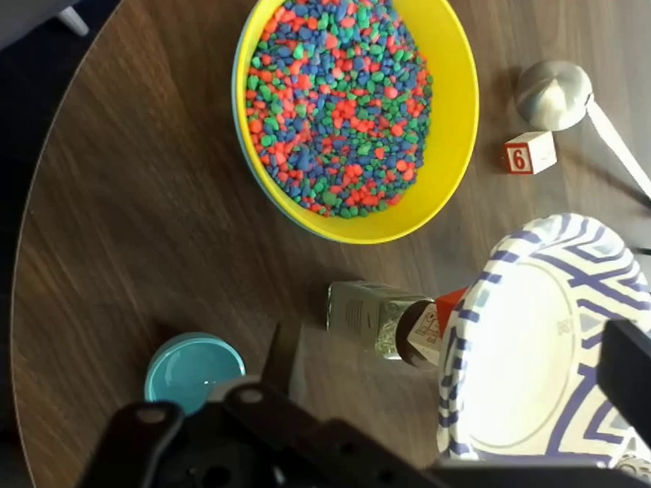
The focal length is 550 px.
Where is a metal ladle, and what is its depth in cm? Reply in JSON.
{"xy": [554, 96], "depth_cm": 45.2}
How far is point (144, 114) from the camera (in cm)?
33.8
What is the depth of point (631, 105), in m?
0.57
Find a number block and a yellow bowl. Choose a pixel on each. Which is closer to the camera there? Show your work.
Number block: at (531, 153), depth ≈ 46.7 cm
Yellow bowl: at (453, 107), depth ≈ 37.7 cm
Compare the depths: 37.7 < 46.7
Closer to the camera: yellow bowl
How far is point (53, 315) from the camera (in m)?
0.33
